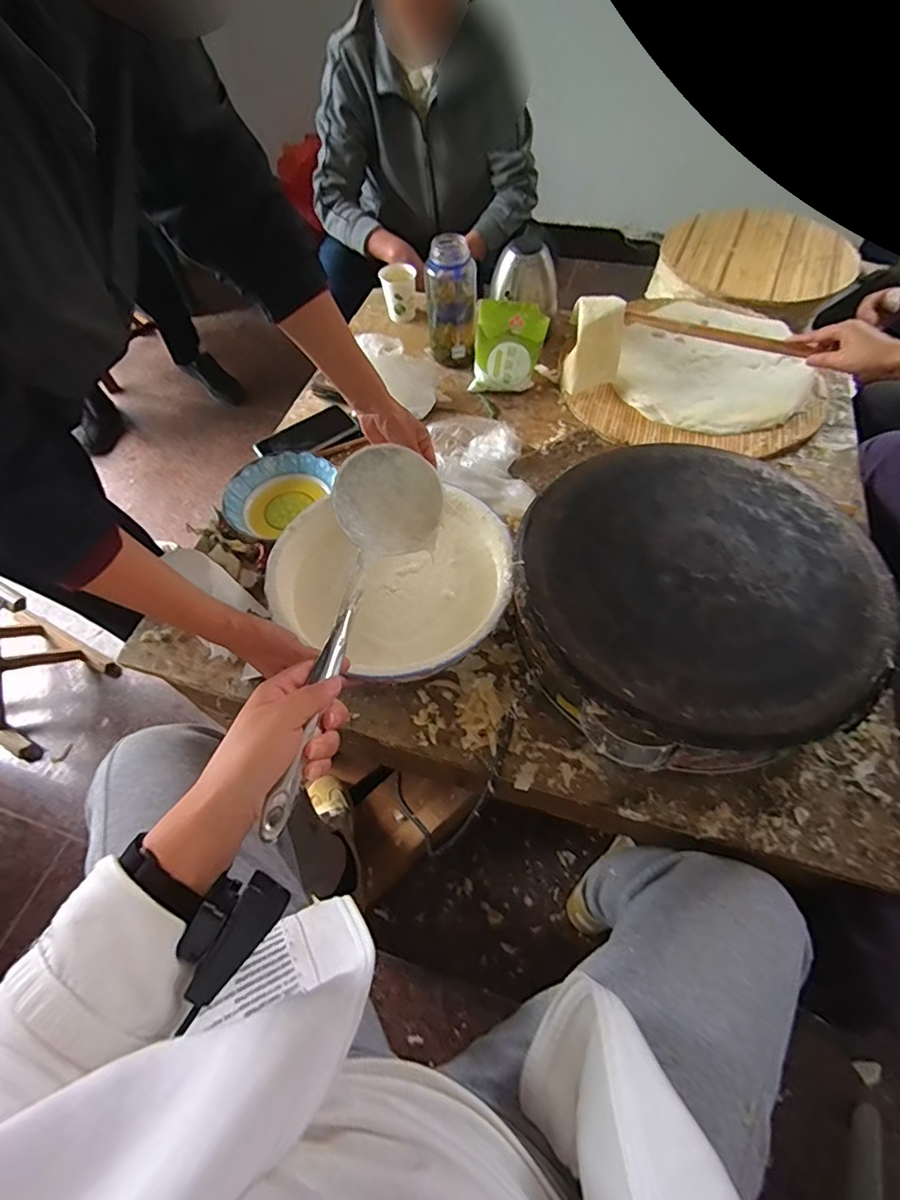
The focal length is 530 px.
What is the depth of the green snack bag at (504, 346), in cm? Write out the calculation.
Endpoints: (508, 300), (508, 393)
Real span ~ 15.8 cm
Span in pixels = 393 - 300 = 93 px
Distance from the camera = focal length * real span / span in pixels = 530 * 15.8 / 93 = 90.0 cm
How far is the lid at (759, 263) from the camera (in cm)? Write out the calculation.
Endpoints: (659, 253), (860, 264)
Real span ~ 42.7 cm
Span in pixels = sqrt((860 - 659)**2 + (264 - 253)**2) = 201 px
Distance from the camera = focal length * real span / span in pixels = 530 * 42.7 / 201 = 112.6 cm
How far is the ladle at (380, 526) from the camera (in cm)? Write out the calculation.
Endpoints: (361, 450), (275, 840)
Real span ~ 34.3 cm
Span in pixels = sqrt((361 - 275)**2 + (840 - 450)**2) = 399 px
Distance from the camera = focal length * real span / span in pixels = 530 * 34.3 / 399 = 45.6 cm
